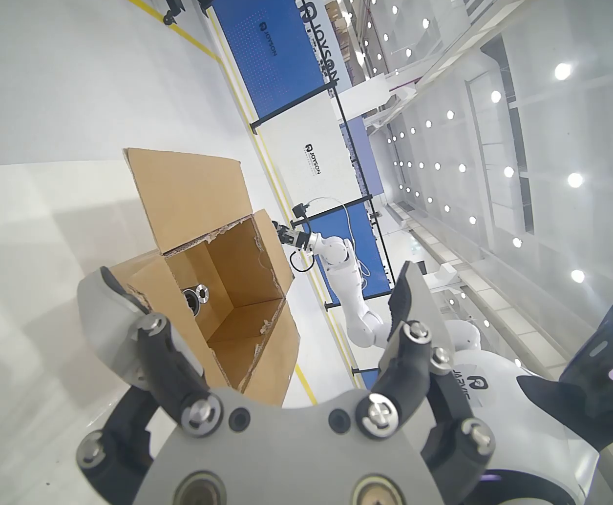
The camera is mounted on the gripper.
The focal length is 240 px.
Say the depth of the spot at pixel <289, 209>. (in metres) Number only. 3.27
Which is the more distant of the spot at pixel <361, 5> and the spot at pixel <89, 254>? spot at pixel <361, 5>
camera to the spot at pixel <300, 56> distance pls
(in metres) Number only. 2.63
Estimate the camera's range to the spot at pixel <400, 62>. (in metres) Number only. 6.22
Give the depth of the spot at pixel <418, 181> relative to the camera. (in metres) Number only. 7.67
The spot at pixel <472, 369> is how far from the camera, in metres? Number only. 0.46
